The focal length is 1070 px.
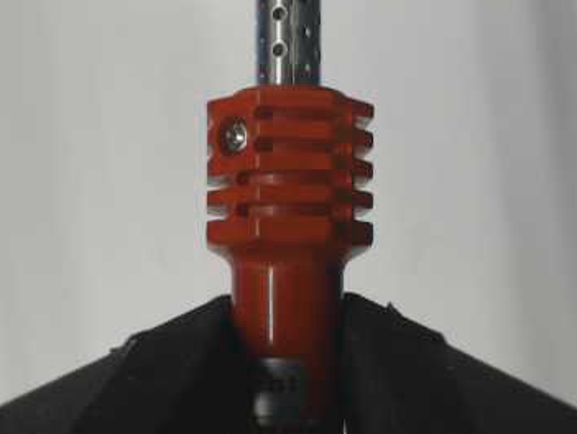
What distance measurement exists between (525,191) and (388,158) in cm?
3.8

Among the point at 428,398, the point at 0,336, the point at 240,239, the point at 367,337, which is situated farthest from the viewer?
the point at 0,336

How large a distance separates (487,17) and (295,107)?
0.151 m

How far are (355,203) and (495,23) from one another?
14.9 cm

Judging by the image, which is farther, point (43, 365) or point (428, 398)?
point (43, 365)

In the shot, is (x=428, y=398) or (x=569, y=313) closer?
(x=428, y=398)

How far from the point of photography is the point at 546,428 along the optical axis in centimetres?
9.1

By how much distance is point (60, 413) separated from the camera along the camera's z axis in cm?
9.3

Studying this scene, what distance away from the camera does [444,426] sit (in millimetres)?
91

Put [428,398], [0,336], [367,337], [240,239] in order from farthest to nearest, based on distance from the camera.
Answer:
[0,336] > [240,239] > [367,337] > [428,398]

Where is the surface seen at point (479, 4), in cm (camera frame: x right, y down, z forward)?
(5.0, -5.6, 28.7)

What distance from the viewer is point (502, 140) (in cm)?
28.6

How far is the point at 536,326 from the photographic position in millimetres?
285

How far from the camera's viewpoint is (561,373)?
28.5 cm

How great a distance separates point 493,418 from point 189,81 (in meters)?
0.194

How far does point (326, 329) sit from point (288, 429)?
15 millimetres

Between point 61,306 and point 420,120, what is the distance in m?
0.104

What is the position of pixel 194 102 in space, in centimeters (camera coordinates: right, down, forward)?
(-2.4, -2.9, 27.5)

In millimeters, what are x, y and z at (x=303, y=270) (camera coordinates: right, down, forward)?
(2, 8, 150)

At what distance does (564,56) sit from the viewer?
289 millimetres

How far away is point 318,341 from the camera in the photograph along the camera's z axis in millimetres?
150

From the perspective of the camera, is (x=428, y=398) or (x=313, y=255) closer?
(x=428, y=398)

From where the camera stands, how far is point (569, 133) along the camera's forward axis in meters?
0.289
